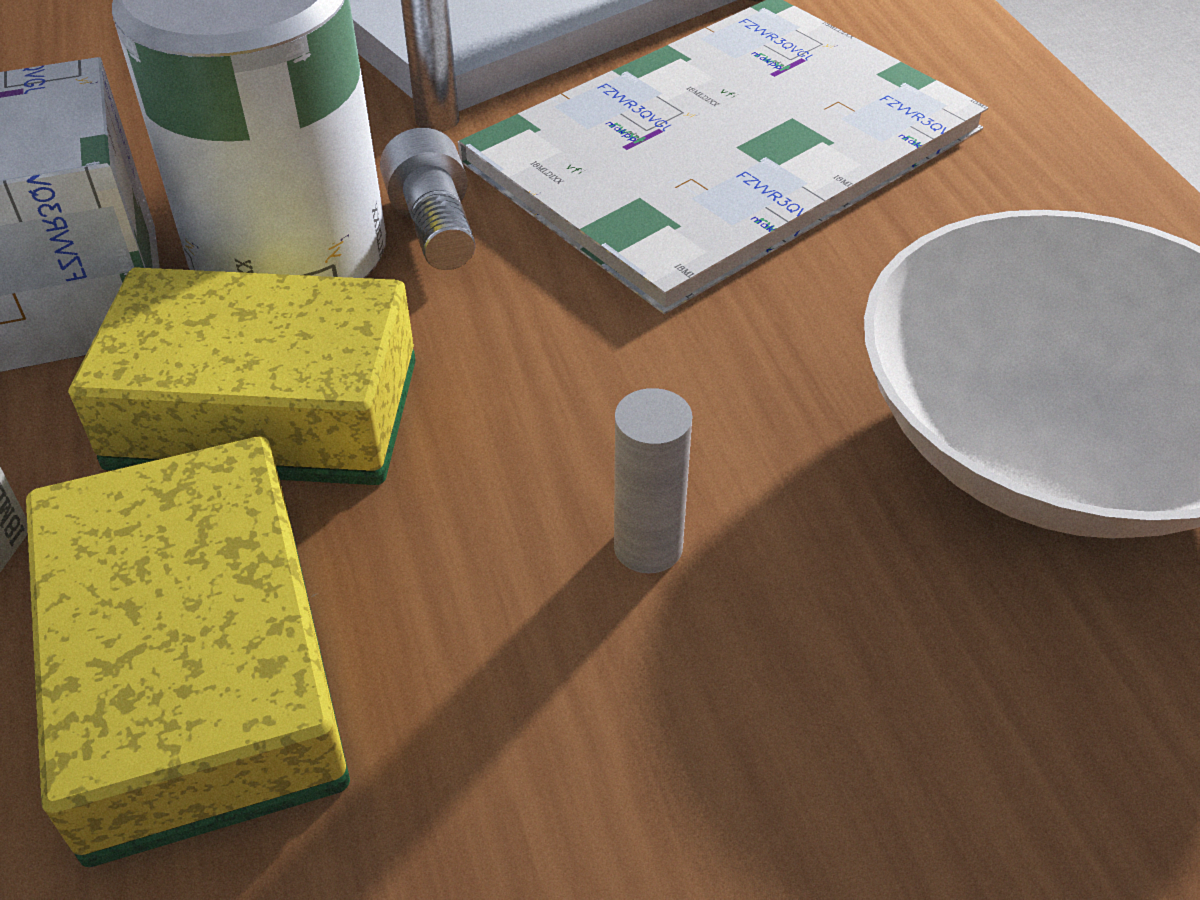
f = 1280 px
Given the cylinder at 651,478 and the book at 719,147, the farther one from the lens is the book.
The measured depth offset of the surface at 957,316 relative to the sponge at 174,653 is eleven centimetres.
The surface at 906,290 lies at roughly forty-two centimetres from the camera.
